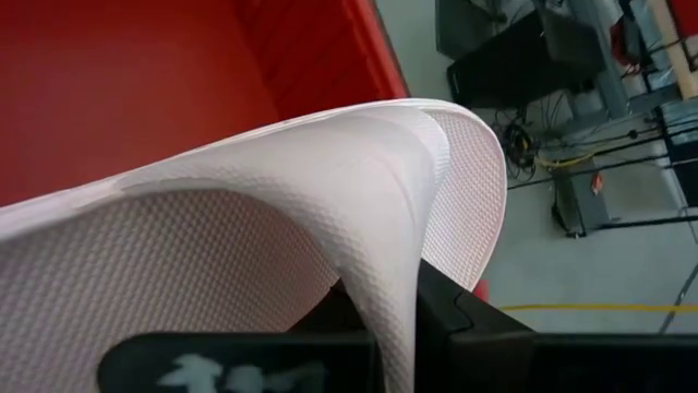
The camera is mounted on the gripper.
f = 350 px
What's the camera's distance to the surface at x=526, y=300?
1946 mm
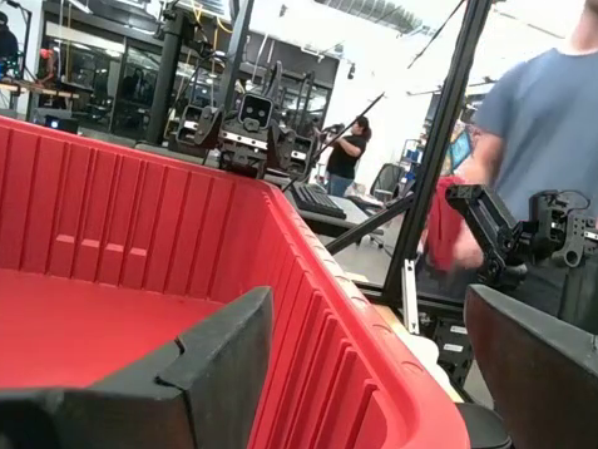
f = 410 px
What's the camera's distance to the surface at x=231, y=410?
77 mm
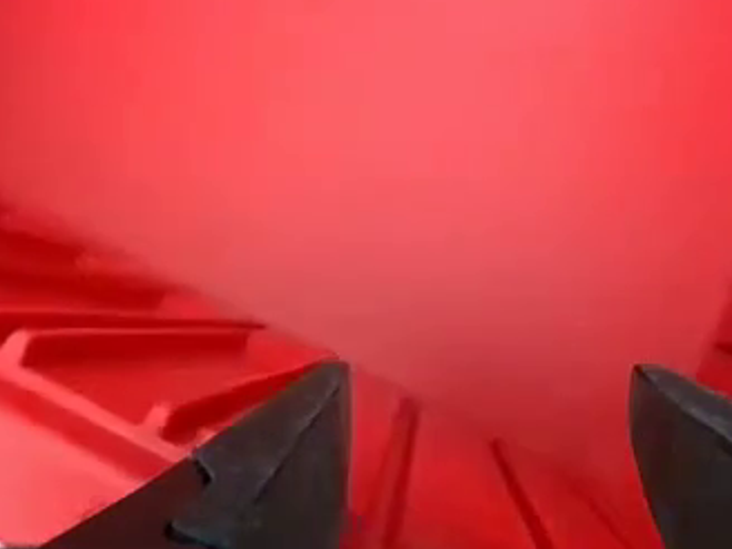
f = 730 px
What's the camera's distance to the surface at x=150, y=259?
230 mm
